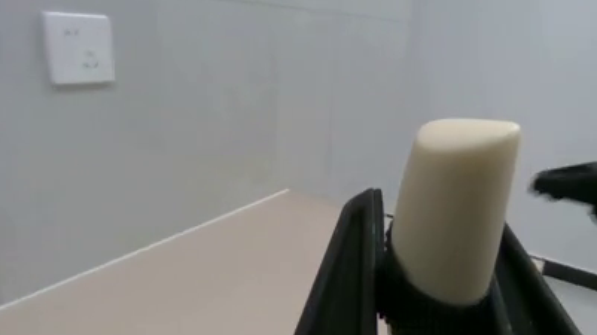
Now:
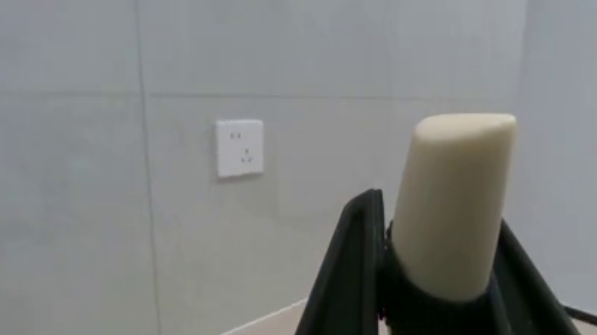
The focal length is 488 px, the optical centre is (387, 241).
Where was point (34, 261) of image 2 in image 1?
out of view
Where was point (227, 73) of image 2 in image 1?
out of view
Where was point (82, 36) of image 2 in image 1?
out of view
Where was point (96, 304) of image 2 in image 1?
out of view
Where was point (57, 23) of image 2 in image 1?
out of view
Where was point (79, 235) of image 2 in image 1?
out of view
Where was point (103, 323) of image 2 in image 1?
out of view
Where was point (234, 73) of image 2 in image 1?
out of view
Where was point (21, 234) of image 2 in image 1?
out of view
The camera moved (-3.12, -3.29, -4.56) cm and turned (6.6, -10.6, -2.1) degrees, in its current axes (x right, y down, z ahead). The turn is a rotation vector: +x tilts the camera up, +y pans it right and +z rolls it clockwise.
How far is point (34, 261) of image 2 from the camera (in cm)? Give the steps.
In image 1: out of view, so can't triangulate
Depth by eye ~ 50.9 cm
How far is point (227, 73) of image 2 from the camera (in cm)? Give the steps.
In image 1: out of view, so can't triangulate
Depth by eye ~ 62.2 cm
